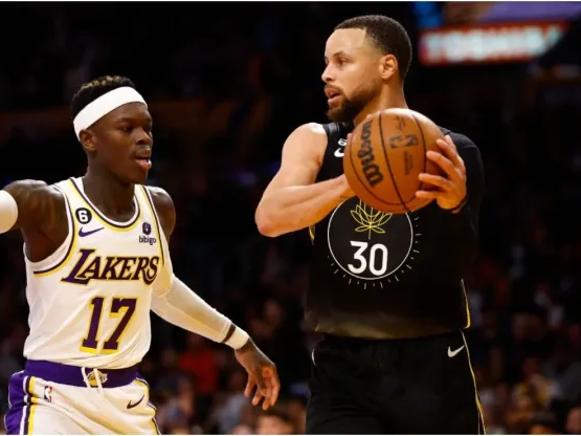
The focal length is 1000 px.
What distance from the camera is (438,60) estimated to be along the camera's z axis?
14.6 meters

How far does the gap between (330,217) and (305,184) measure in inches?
8.9

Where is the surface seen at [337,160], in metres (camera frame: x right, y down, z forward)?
(0.18, -0.22, 3.94)

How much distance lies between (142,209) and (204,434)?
14.7ft

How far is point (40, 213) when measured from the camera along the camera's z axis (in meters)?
4.28

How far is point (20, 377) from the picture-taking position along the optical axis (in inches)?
170

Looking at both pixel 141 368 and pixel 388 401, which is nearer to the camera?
pixel 388 401

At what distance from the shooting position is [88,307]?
171 inches

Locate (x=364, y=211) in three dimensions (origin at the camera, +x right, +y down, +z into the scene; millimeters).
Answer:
(293, -27, 3965)

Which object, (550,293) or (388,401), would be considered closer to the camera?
(388,401)

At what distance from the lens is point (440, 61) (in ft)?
48.0

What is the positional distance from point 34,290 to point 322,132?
1464 mm

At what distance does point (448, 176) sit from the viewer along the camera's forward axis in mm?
3462

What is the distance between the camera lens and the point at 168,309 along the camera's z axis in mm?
4914

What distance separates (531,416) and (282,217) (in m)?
4.76

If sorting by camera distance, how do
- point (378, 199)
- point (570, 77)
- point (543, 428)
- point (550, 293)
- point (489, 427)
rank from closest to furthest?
1. point (378, 199)
2. point (543, 428)
3. point (489, 427)
4. point (550, 293)
5. point (570, 77)

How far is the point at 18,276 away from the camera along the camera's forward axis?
11.2m

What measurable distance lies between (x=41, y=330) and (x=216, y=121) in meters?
8.20

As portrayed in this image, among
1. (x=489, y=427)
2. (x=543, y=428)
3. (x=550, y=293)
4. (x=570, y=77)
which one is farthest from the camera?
(x=570, y=77)

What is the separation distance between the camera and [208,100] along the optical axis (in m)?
12.5

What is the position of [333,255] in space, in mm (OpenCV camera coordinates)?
(168, 146, 3938)

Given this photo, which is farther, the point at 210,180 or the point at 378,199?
the point at 210,180

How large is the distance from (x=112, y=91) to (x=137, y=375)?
1.33 metres
